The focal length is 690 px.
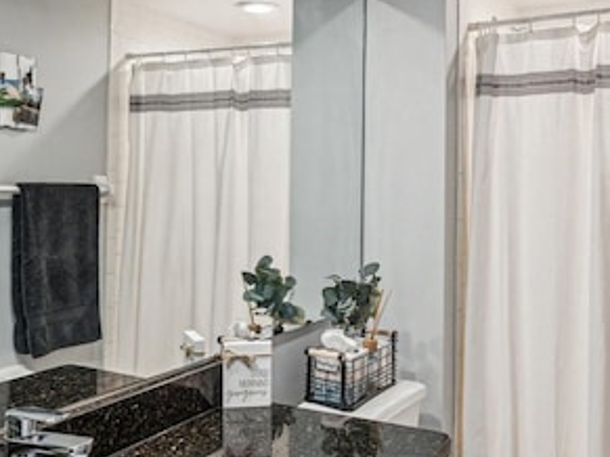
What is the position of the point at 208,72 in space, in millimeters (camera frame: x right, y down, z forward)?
(-258, -425, 1872)

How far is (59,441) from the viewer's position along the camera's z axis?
1201 millimetres

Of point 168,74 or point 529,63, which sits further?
point 529,63

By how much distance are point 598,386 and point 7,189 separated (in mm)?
1913

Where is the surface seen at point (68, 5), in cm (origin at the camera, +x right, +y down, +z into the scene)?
(-48, -46, 142)

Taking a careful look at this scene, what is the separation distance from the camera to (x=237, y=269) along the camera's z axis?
6.62 feet

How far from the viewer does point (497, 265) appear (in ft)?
8.11

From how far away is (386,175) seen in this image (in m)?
2.45

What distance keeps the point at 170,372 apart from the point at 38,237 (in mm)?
479

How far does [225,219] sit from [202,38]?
0.50 meters

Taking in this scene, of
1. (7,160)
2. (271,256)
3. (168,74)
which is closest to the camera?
(7,160)

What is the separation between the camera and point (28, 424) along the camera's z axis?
1.22m

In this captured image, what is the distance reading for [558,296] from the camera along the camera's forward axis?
2388 millimetres

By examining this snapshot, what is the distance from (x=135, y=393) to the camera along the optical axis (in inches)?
61.7

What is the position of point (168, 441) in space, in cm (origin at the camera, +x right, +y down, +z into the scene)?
(-30, 47, 158)

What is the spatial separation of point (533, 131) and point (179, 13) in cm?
133

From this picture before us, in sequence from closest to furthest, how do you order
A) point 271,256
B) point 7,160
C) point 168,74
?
point 7,160
point 168,74
point 271,256

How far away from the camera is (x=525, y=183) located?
2.43m

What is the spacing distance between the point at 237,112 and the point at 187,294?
1.86ft

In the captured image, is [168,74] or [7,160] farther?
[168,74]

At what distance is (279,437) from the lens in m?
1.60

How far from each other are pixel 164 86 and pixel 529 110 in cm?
135

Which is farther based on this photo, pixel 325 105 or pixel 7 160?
pixel 325 105
